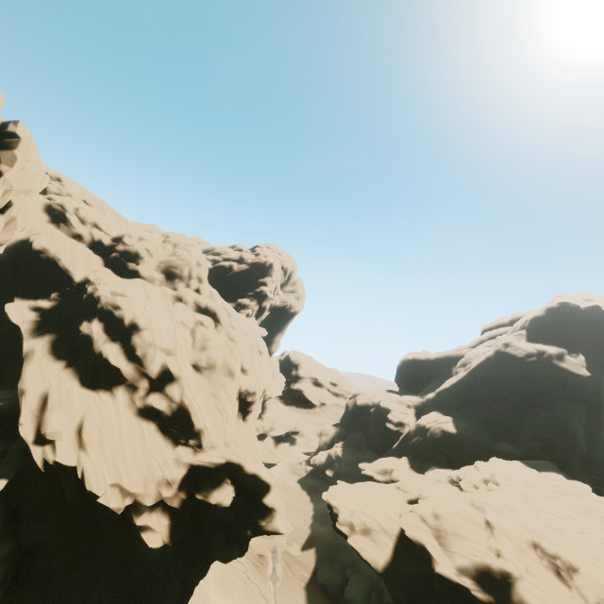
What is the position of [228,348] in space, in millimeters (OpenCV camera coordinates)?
(-8204, 5240, 33875)

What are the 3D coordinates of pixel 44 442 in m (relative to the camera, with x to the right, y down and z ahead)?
(-17.44, 9.51, 20.48)

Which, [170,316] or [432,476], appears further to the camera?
[432,476]

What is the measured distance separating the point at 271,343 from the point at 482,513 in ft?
167

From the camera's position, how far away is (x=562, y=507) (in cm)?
3247

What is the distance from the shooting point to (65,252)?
32469 millimetres

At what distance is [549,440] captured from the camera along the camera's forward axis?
1809 inches

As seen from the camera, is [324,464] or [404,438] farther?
[324,464]

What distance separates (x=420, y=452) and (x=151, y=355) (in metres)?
47.1

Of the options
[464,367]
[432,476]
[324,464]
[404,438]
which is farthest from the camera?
[464,367]

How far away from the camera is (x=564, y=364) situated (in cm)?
5188

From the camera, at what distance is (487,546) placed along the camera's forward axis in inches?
1029

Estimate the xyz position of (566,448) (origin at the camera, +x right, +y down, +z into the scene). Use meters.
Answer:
(39.61, 21.96, 45.19)

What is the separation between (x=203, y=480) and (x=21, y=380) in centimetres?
1583

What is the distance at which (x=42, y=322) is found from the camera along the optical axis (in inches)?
1103

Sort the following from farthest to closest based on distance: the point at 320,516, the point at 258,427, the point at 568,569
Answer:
the point at 258,427 > the point at 320,516 > the point at 568,569

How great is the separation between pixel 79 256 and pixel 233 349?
20.3 m

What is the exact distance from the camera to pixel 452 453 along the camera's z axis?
49.8 meters

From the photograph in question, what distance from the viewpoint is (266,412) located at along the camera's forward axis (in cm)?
7919

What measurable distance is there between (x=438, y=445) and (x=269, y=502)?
37212mm

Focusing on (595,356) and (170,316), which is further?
(595,356)

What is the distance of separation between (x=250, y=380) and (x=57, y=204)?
3173cm

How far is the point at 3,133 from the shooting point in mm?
18734
